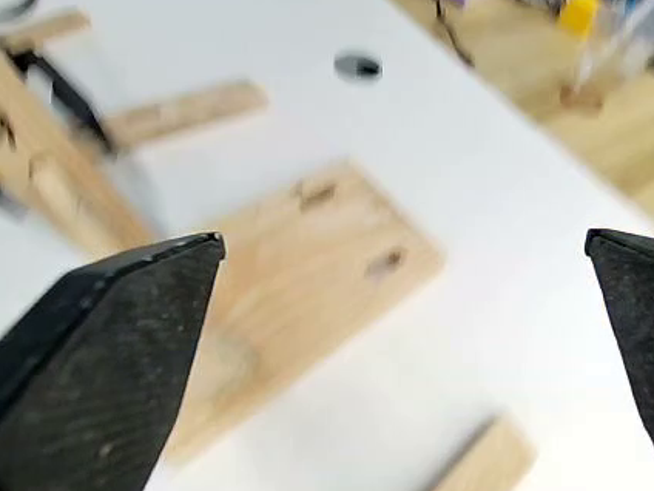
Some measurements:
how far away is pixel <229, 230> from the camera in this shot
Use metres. 0.385
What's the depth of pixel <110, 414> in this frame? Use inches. 2.8
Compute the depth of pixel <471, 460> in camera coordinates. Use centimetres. 30.3
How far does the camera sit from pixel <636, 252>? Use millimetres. 76
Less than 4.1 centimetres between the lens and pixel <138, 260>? No.
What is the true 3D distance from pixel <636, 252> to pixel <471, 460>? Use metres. 0.270
